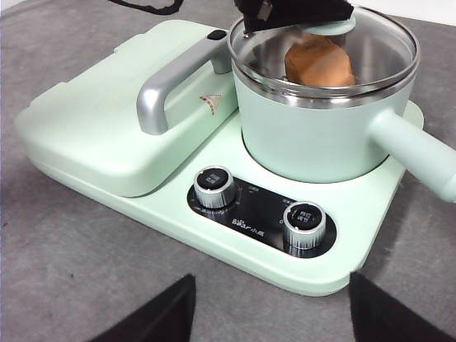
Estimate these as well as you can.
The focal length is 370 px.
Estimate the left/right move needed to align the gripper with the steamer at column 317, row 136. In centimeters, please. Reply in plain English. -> I need to move sideways to line up with the steamer at column 317, row 136, and the move is 3.6 cm right.
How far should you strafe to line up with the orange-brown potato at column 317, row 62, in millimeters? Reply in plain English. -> Taken left-right from the claw, the orange-brown potato at column 317, row 62 is located 39 mm right.
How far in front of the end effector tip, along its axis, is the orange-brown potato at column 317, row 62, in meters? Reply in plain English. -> The orange-brown potato at column 317, row 62 lies ahead of the gripper tips, along the gripper axis, by 0.225 m.
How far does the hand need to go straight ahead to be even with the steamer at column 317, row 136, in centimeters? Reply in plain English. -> To be level with the steamer at column 317, row 136, the gripper must still advance 18.3 cm.
